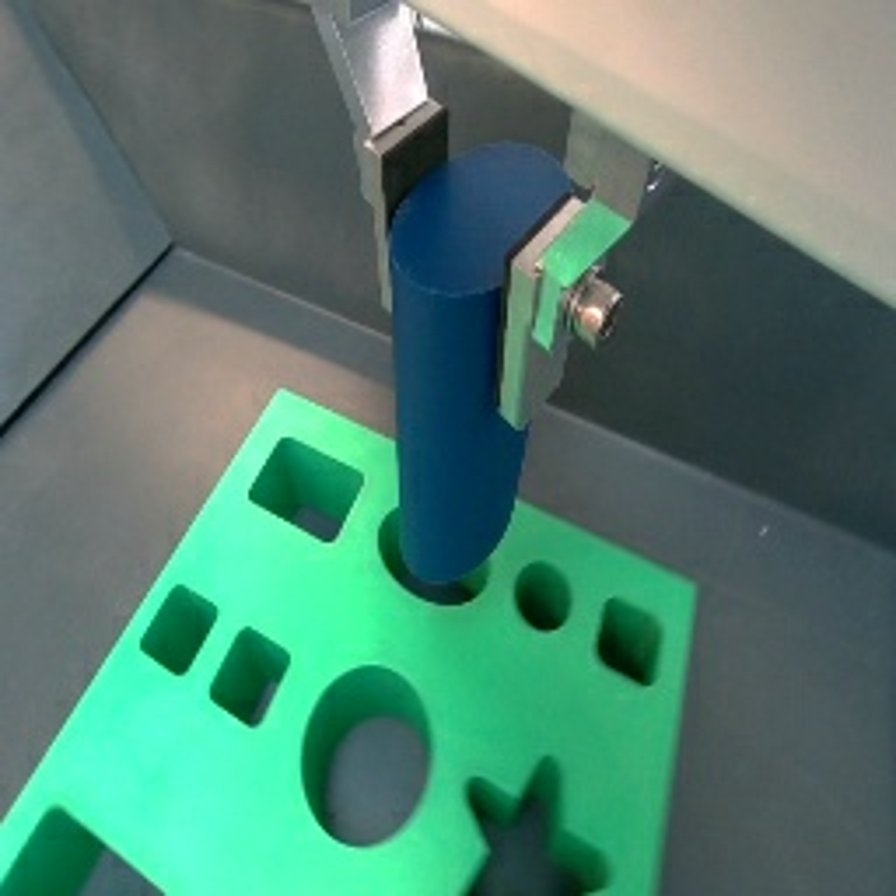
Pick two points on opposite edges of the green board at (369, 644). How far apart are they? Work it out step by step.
Physical size ≈ 25.0 cm
Endpoints: (117, 644), (687, 644)
Apparent size = 687 - 117 = 570 px
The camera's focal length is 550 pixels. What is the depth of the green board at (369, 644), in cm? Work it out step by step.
Distance from the camera = focal length * physical size / apparent size = 550 * 25.0 / 570 = 24.1 cm
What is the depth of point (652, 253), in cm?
29.4
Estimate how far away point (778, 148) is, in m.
0.063
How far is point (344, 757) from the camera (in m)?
0.260
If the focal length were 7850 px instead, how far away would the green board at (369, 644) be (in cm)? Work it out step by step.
Distance from the camera = focal length * physical size / apparent size = 7850 * 25.0 / 570 = 344.3 cm
